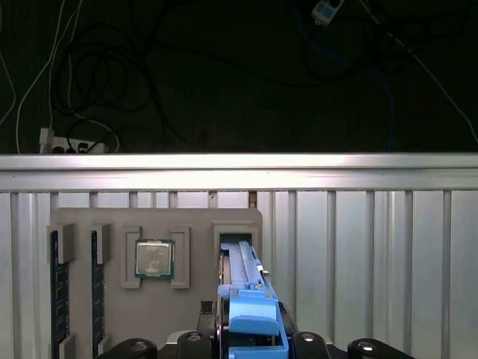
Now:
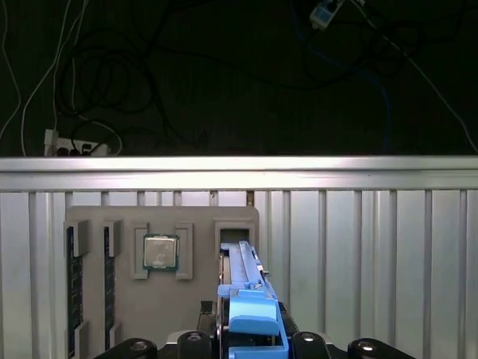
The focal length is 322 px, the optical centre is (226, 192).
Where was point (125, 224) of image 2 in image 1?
[116, 228]
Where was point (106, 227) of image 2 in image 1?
[94, 231]
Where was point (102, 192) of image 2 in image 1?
[91, 193]
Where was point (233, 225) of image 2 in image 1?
[234, 229]
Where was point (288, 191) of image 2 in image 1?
[294, 192]
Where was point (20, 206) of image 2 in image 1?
[1, 208]
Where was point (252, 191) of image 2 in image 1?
[254, 192]
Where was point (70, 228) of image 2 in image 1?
[55, 232]
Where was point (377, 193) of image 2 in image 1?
[392, 193]
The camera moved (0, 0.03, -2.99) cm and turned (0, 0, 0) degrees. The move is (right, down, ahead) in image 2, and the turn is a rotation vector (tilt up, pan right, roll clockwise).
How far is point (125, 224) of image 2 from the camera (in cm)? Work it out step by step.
Match in image 1: (116, 228)
Lens distortion: small
Without the rotation = (116, 228) rotated by (0, 0, 0) degrees = (116, 228)
Parallax in x = 116 - 125 = -9 px, too small to triangulate
Depth by eye ≈ 34.0 cm
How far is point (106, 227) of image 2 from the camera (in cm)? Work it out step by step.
Match in image 1: (94, 231)
Lens distortion: small
Without the rotation = (94, 231) rotated by (0, 0, 0) degrees = (94, 231)
Parallax in x = 94 - 106 = -12 px
Pixels from centre = 94 - 226 = -132 px
Depth = (focal length · move right - pixels from centre · move ahead) / parallax = (322 · 0 - (-132) · (-2.99)) / (-12) = (0 - 394.68) / (-12) = -394.68 / (-12) = 32.9 cm
